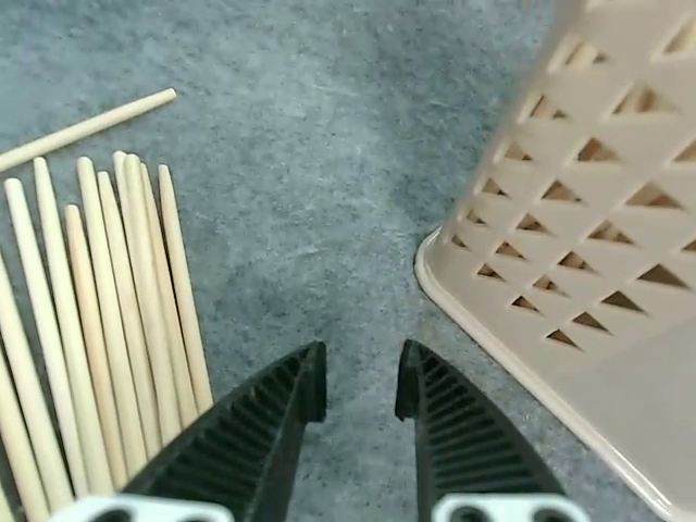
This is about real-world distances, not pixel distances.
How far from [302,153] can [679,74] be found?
0.507ft

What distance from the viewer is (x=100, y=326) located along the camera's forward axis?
0.164 metres

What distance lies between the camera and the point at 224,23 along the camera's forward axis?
9.76 inches

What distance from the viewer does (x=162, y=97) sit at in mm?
216

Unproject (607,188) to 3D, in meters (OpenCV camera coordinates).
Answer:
(0.058, -0.017, 0.115)

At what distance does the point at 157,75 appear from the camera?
0.223 metres

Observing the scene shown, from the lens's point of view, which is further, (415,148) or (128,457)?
(415,148)

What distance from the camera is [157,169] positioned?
0.201m

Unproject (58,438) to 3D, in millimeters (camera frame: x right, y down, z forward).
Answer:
(-91, 53, 148)

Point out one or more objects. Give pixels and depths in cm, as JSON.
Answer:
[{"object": "basket wall", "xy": [566, 250], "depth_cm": 13.6}]

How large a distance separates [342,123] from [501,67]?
4.18 inches

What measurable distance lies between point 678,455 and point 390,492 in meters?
0.091

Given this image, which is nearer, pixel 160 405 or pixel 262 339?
pixel 160 405

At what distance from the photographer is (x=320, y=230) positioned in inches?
7.95

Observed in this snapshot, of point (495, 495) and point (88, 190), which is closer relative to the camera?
point (495, 495)

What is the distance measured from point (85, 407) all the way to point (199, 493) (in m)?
0.093

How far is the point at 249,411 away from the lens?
0.101 metres

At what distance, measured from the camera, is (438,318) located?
0.193 meters
